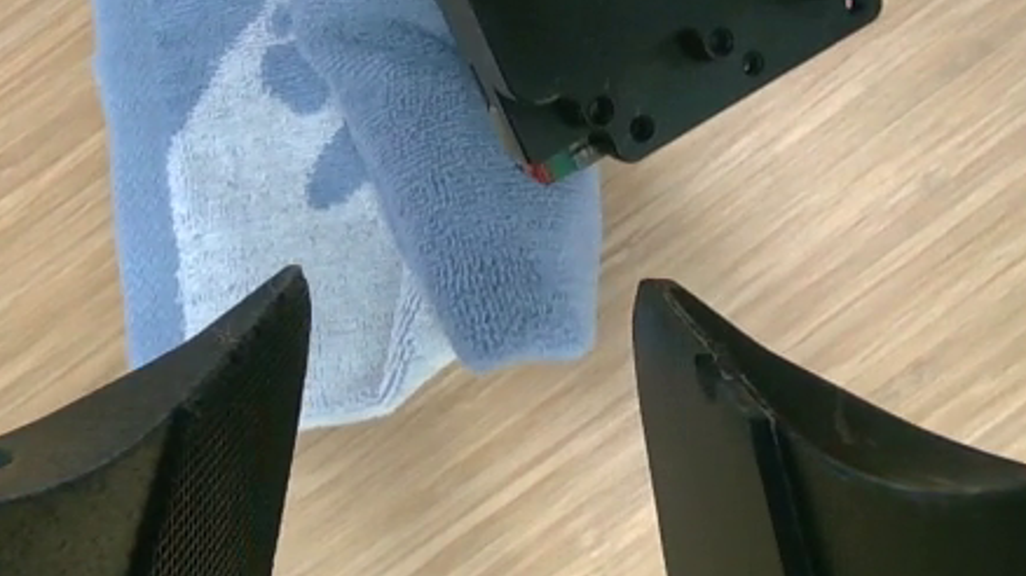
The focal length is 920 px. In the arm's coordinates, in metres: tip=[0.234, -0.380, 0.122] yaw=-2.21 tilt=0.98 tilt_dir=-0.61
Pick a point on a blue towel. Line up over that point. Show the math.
Blue towel: pixel (293, 106)
Where the gripper would land: (492, 295)
Offset right in the picture ≈ -0.056 m
Offset up in the picture ≈ 0.050 m
Picture right, in the arm's axes = (cos(yaw), sin(yaw)) = (cos(-2.21), sin(-2.21)) = (-0.597, -0.803)
Picture up, in the arm's axes = (-sin(yaw), cos(yaw)) = (0.803, -0.597)
Move = offset right × picture right + offset up × picture up = -0.056 × (-0.597, -0.803) + 0.050 × (0.803, -0.597) = (0.074, 0.015) m
Target = tip + move = (0.234, -0.380) + (0.074, 0.015) = (0.308, -0.365) m
Length of the move = √(0.074² + 0.015²) = 0.076 m
Lined up before moving (within 0.02 m)? 0.076 ≥ 0.02, so no
